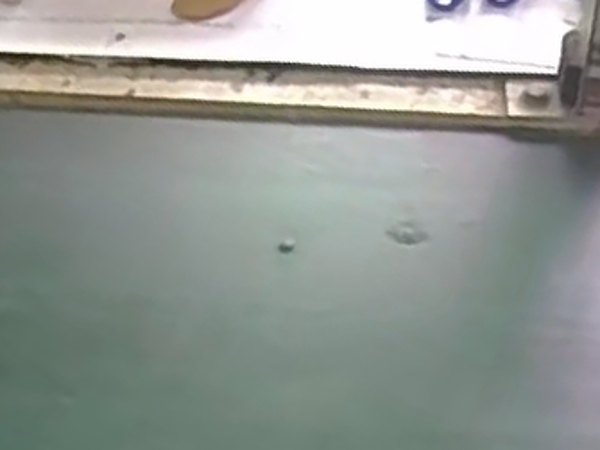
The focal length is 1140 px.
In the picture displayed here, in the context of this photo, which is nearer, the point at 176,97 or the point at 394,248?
the point at 394,248

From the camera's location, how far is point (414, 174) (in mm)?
656

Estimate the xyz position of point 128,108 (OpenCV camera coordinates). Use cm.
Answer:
(-10.5, -7.2, 70.8)

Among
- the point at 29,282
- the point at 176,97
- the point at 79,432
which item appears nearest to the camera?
the point at 79,432

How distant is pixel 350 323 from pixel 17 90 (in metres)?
0.276

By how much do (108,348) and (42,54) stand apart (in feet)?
0.811

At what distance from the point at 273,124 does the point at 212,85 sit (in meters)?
0.060

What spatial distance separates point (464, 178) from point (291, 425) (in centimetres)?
20.3

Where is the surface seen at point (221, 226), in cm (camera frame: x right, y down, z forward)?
(-4.2, 0.1, 61.8)

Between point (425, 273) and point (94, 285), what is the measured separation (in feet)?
0.563

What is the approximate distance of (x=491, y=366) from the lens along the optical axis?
0.560 m

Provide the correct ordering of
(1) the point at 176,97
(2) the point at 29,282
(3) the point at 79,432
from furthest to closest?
1. (1) the point at 176,97
2. (2) the point at 29,282
3. (3) the point at 79,432

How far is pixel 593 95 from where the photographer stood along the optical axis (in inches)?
26.56

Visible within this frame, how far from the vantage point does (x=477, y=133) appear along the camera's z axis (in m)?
0.687

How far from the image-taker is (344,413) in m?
0.535

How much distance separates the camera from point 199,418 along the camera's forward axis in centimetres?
53.0

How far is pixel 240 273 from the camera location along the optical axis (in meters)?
0.596

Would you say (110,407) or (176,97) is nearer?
(110,407)

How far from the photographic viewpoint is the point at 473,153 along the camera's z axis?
67.6 cm

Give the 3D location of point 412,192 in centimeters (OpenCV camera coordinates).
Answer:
(6.4, -1.8, 64.6)

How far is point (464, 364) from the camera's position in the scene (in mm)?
561

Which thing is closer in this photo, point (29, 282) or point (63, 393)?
point (63, 393)

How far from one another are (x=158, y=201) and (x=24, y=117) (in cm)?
12.2
